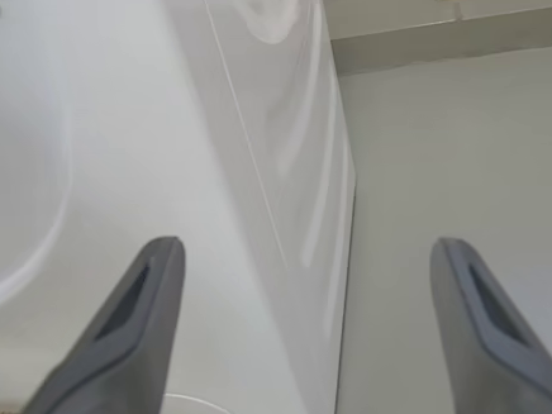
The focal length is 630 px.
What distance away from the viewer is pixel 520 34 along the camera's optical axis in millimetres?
958

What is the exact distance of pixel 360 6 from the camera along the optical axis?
108.8cm

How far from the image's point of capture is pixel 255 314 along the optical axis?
41.2 centimetres

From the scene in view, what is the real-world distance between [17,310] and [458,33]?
31.33 inches

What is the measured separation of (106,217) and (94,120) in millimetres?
69

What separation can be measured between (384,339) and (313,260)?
161 mm

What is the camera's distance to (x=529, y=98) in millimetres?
868

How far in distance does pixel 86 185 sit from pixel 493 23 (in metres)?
0.80

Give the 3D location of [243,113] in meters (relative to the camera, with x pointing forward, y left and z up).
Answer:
(0.374, 0.019, 0.057)

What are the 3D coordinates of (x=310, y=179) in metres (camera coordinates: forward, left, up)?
(0.532, -0.031, 0.025)

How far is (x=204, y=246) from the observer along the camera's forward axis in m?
0.38

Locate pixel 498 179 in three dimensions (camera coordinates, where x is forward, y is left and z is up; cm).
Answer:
(76.2, -27.6, 3.5)

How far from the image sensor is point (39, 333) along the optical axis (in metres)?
0.46

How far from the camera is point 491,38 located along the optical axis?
0.97 metres

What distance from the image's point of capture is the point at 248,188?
37.9 centimetres

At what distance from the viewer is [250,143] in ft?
1.25

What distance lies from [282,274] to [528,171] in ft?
1.49
